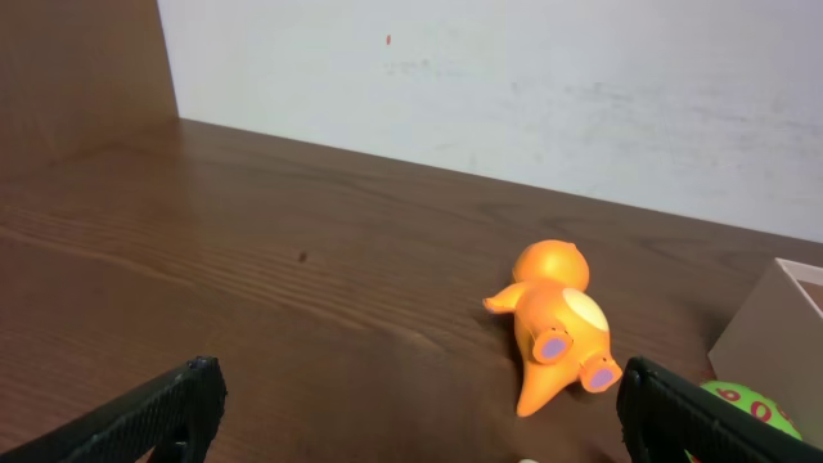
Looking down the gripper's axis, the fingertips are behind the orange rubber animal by 0.144 metres.
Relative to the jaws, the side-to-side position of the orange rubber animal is 0.095 metres to the right.
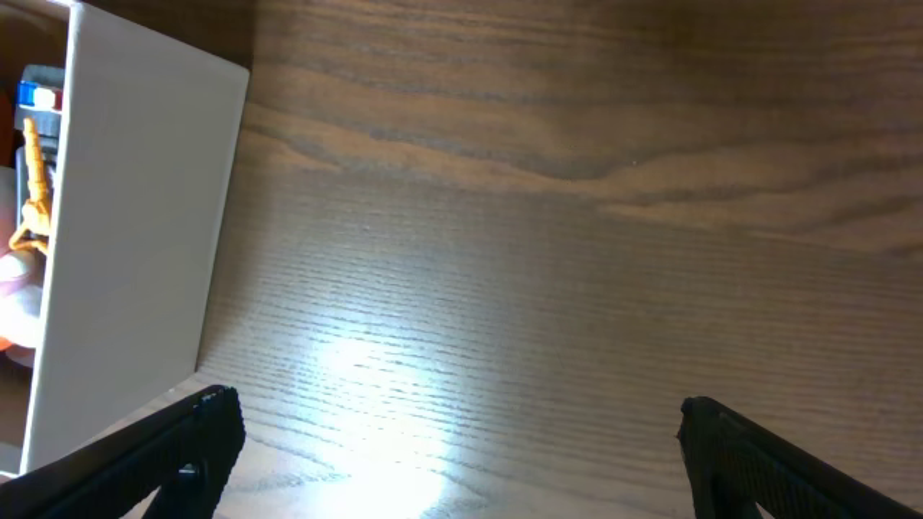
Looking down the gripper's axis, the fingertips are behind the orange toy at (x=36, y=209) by 0.121 metres.
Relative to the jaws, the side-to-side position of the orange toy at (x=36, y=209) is 0.185 metres to the left.
